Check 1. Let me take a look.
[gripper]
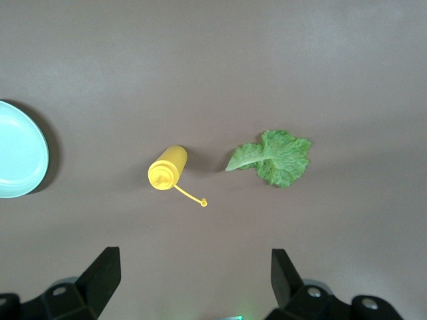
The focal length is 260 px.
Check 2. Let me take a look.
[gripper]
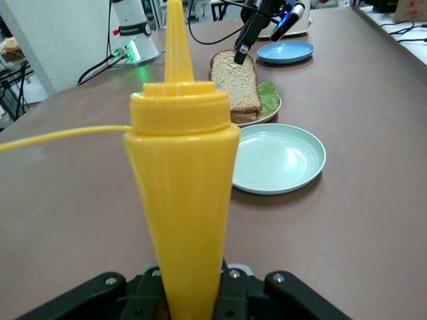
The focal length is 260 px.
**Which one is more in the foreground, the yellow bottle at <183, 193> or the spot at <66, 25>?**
yellow bottle at <183, 193>

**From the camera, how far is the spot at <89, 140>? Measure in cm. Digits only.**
64.4

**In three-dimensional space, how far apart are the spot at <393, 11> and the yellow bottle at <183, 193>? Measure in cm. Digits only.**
159.1

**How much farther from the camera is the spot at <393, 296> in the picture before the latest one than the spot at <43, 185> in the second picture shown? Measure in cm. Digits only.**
9.8

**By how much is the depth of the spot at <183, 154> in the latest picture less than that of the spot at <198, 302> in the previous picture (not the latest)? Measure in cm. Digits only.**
53.9

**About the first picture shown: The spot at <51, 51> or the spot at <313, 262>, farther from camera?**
spot at <313, 262>

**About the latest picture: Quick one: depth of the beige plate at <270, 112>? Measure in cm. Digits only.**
59.5

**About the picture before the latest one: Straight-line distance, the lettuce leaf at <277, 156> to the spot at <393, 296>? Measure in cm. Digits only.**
48.0

